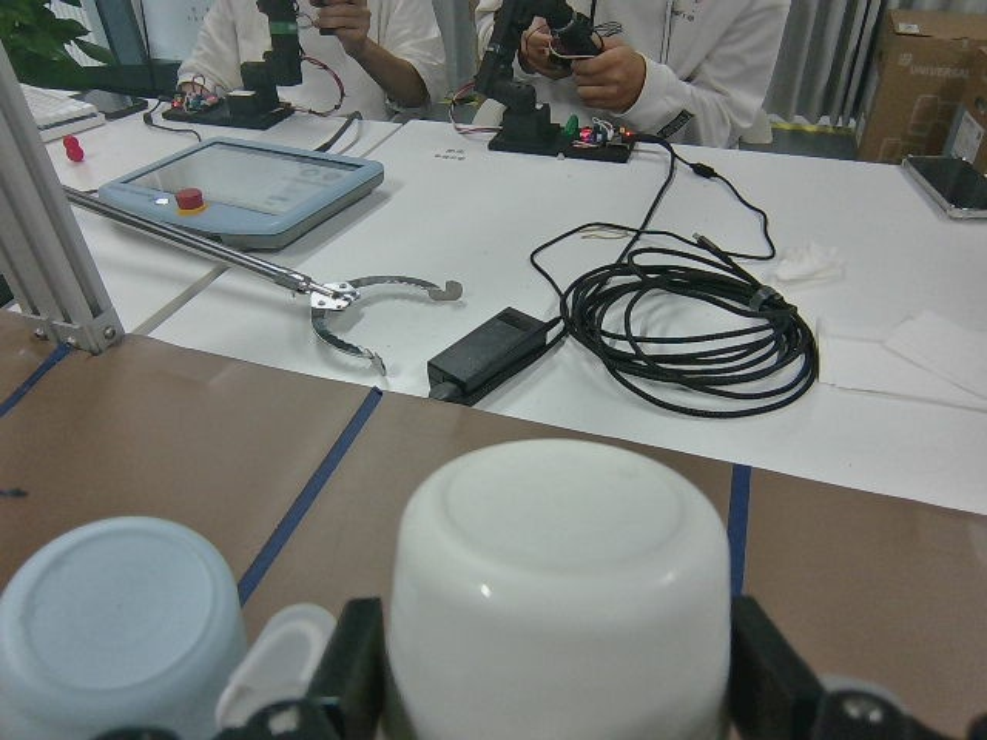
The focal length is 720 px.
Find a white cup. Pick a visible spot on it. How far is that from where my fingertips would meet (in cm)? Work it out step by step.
Where the fingertips would meet: at (549, 628), depth ≈ 16.0 cm
White cup: at (560, 600), depth ≈ 10.3 cm
Ahead = object depth − fingertip depth = 10.3 − 16.0 = -5.7 cm
Right of the fingertips ≈ -0.3 cm
Down from the fingertips ≈ -2.4 cm
Total distance = √(ahead² + right² + down²) = √((-5.7)² + (-0.3)² + (-2.4)²) = 6.2 cm
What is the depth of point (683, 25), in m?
1.178
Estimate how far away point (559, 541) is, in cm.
11.3
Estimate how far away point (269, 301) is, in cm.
72.1
